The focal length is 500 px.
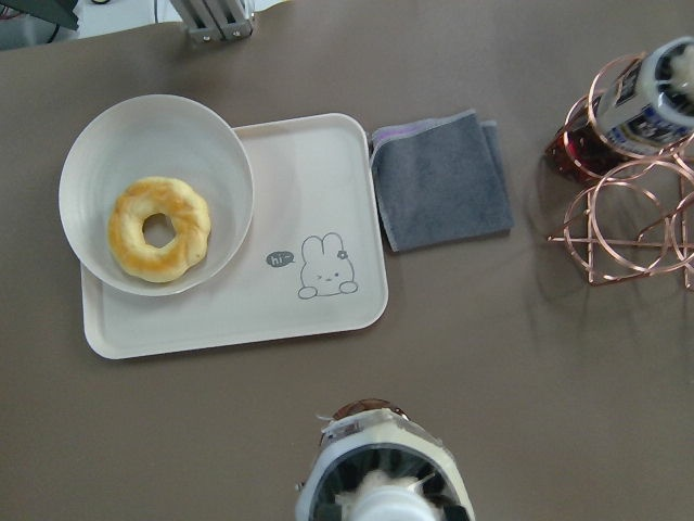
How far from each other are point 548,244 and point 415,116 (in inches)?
7.23

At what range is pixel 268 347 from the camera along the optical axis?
0.496 meters

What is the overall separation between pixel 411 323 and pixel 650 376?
8.80 inches

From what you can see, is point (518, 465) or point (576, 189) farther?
point (576, 189)

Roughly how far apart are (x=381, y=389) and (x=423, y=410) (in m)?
0.044

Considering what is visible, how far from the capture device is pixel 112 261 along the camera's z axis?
51.3 cm

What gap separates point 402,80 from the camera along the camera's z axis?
0.521 meters

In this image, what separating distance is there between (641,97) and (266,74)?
1.177 feet

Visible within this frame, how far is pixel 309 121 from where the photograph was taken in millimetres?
515

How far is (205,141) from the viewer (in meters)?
0.511

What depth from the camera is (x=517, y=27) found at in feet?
1.699

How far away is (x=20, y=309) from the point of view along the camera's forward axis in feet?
1.718

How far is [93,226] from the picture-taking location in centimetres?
51.6

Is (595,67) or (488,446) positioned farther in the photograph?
(595,67)

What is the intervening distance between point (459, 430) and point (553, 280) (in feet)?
0.553

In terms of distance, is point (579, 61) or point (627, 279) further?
point (579, 61)

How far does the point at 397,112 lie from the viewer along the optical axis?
51.6 cm

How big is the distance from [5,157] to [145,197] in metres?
0.194

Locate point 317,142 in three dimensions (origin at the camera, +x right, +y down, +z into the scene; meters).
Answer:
(-0.032, -0.120, 0.517)

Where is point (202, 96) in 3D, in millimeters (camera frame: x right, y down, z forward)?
(-156, -174, 537)

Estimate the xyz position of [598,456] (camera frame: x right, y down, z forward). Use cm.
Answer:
(22.8, 18.0, 45.7)
